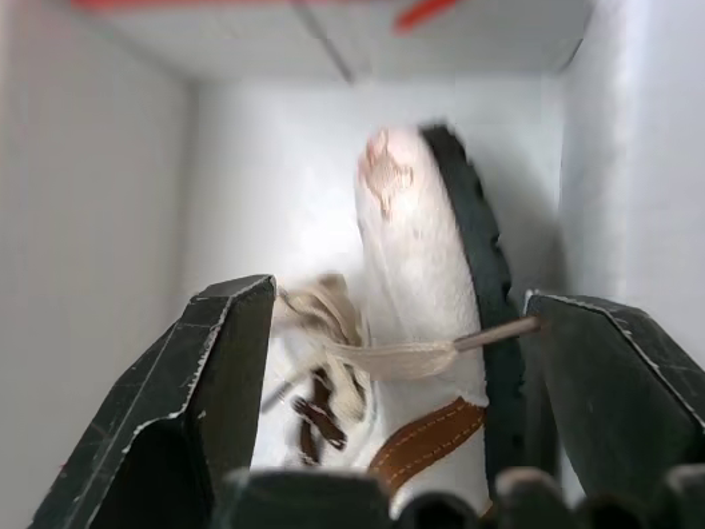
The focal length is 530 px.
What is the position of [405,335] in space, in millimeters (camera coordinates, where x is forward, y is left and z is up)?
(129, -13, -17)

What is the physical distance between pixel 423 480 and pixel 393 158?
0.08m

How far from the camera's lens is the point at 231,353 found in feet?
0.24

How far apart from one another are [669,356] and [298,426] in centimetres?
11.8

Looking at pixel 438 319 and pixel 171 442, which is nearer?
pixel 171 442

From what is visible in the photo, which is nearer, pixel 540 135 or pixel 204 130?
pixel 540 135

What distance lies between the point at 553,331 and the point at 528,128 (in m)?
0.08

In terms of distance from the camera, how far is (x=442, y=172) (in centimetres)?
12.6

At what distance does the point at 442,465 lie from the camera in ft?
0.38

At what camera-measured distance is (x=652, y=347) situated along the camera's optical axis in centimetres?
6.9

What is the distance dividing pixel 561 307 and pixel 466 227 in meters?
0.04

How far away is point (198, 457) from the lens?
0.203ft

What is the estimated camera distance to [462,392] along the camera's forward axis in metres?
0.12

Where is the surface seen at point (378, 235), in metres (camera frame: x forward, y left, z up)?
(0.129, -0.007, 0.007)

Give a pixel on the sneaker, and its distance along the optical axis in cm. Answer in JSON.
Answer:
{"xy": [411, 261], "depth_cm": 12.3}

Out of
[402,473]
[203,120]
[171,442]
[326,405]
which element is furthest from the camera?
[203,120]

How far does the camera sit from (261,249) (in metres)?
0.19

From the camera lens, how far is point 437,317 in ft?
0.38
